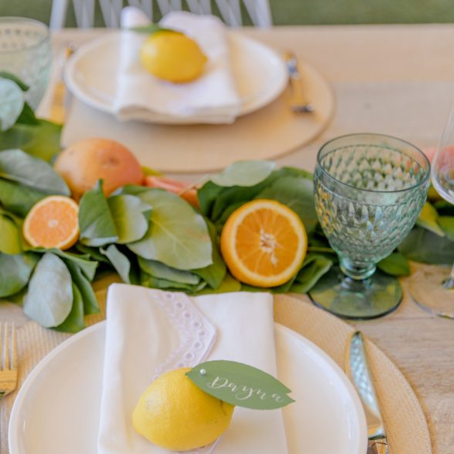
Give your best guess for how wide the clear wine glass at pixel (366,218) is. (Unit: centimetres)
around 8.6 cm
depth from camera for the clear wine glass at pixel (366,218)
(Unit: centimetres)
around 93.9 cm
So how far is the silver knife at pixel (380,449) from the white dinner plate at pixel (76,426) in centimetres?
around 22.8 cm
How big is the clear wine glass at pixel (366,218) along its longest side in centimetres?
around 16.2 cm
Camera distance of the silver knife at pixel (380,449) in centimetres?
around 83.5 cm
